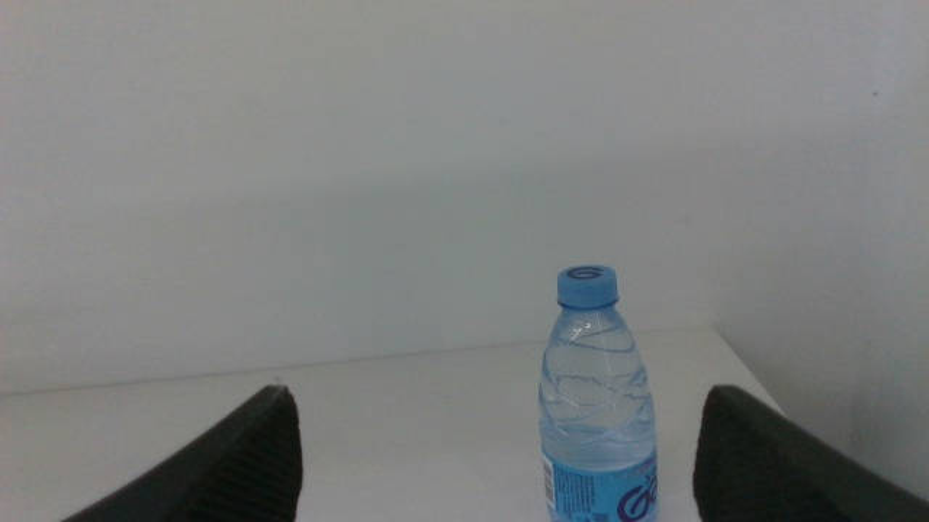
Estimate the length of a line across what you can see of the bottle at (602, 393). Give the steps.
Physical size ~ 6.0 cm
Opposite edges: (538, 396), (647, 392)
Size in pixels = sqrt((647 - 538)**2 + (396 - 392)**2) = 109 px
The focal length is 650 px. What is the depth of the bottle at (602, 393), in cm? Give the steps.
Distance = focal length * physical size / size in pixels = 650 * 6.0 / 109 = 35.8 cm
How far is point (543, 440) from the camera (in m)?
0.379
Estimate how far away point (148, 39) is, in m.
0.578
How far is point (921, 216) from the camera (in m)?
0.535
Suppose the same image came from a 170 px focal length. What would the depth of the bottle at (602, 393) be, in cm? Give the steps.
Distance = focal length * physical size / size in pixels = 170 * 6.0 / 109 = 9.4 cm
